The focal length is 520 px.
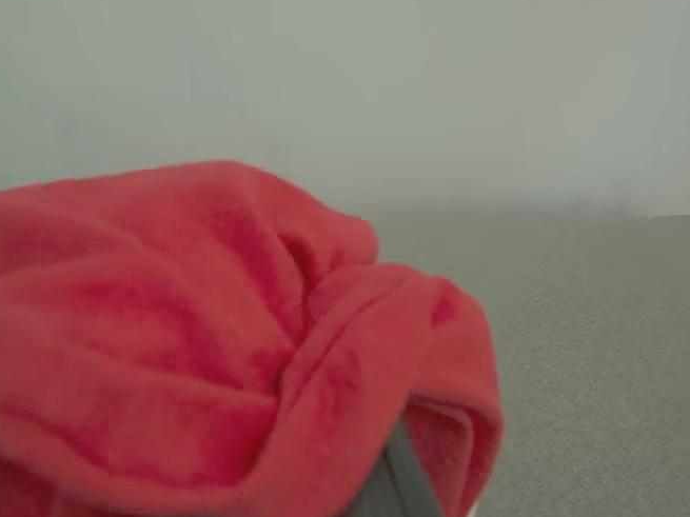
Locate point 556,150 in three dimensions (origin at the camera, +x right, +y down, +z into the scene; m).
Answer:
(0.233, -0.121, 0.583)

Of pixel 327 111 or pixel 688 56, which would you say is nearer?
pixel 327 111

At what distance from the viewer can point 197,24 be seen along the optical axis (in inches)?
14.28

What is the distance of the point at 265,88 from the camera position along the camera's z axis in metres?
0.42

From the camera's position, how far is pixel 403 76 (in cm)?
45.4

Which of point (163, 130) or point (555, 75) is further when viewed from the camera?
point (555, 75)

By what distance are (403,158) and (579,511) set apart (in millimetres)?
358

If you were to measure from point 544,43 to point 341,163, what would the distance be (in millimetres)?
217

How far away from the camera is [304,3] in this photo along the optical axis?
1.253 feet

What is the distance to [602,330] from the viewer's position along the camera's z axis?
0.35 meters

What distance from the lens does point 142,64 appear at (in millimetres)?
366

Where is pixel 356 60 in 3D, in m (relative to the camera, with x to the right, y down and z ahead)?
(0.008, -0.167, 0.429)

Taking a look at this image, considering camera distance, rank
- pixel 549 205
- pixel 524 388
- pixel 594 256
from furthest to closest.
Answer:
pixel 549 205 → pixel 594 256 → pixel 524 388

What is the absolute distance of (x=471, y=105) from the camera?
1.652 ft

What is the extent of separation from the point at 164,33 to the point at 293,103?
4.69 inches

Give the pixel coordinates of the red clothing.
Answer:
[112, 339]

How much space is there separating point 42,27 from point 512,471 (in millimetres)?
388

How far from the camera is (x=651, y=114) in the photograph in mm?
596
